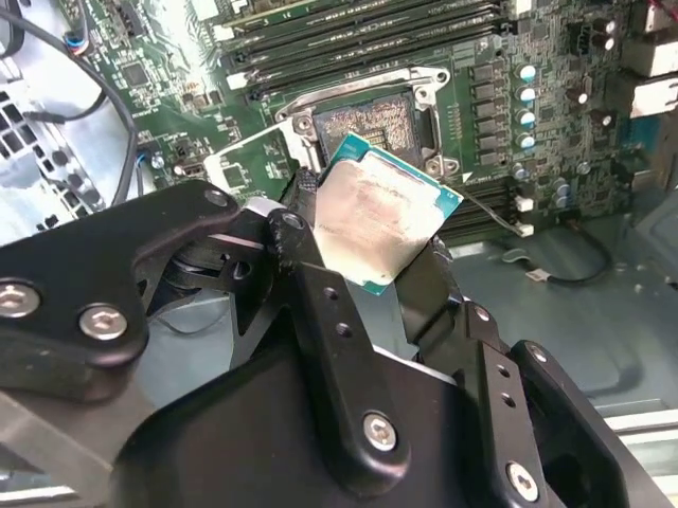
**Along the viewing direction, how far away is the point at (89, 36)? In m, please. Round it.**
0.23

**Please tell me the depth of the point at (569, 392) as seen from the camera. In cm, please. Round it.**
10

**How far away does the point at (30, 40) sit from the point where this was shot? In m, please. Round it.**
0.24

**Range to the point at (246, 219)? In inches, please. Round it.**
4

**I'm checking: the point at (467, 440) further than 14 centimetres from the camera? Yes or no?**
No.

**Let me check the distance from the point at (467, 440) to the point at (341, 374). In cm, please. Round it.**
3

